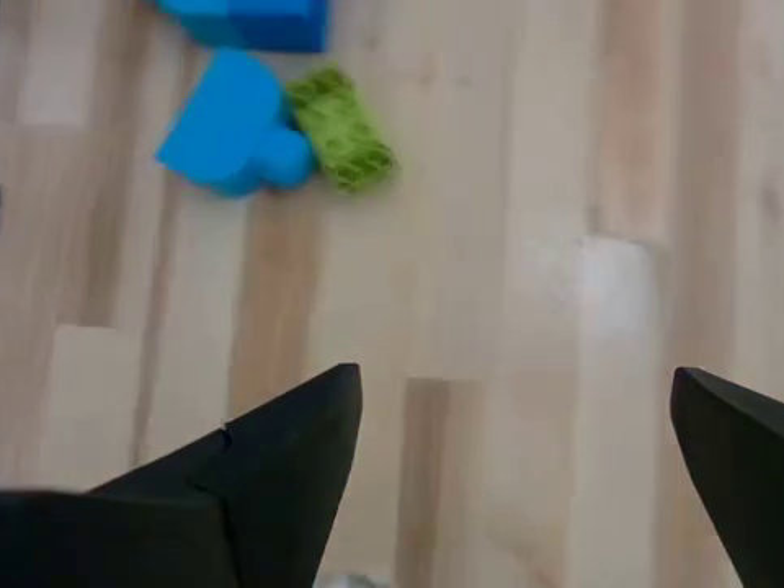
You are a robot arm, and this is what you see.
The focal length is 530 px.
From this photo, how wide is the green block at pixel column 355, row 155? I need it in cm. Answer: 3.0 cm
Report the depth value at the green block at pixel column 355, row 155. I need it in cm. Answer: 25.8 cm
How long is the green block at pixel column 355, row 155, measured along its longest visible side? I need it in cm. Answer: 6.3 cm
